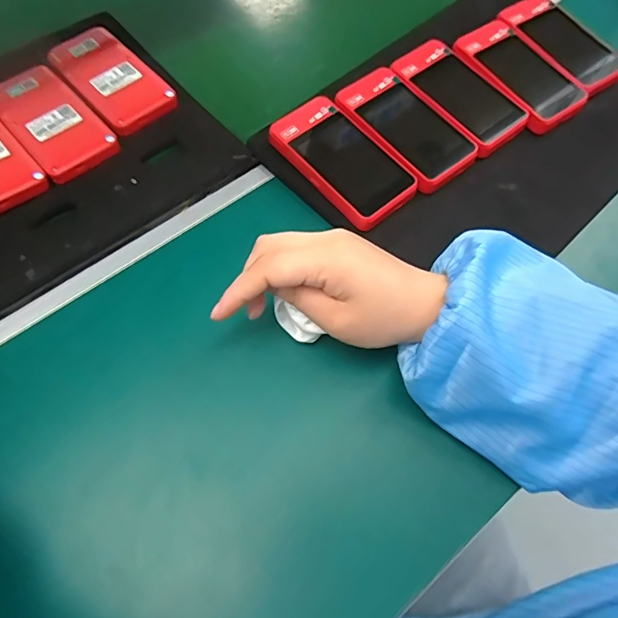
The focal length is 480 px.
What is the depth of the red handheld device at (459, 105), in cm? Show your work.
Opposite edges: (415, 48), (508, 141)
Actual span ≈ 11.4 cm
Span in the image = sqrt((508 - 415)^2 + (141 - 48)^2) = 132 px
Depth = focal length * actual span / span in the image = 480 * 11.4 / 132 = 41.5 cm
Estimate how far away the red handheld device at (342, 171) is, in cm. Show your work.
Opposite edges: (291, 111), (393, 211)
Actual span ≈ 11.4 cm
Span in the image = sqrt((393 - 291)^2 + (211 - 111)^2) = 143 px
Depth = focal length * actual span / span in the image = 480 * 11.4 / 143 = 38.3 cm
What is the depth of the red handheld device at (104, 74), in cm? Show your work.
Opposite edges: (72, 38), (152, 121)
Actual span ≈ 10.2 cm
Span in the image = sqrt((152 - 72)^2 + (121 - 38)^2) = 115 px
Depth = focal length * actual span / span in the image = 480 * 10.2 / 115 = 42.6 cm
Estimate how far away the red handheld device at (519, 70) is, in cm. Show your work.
Opposite edges: (479, 27), (566, 119)
Actual span ≈ 11.5 cm
Span in the image = sqrt((566 - 479)^2 + (119 - 27)^2) = 127 px
Depth = focal length * actual span / span in the image = 480 * 11.5 / 127 = 43.5 cm
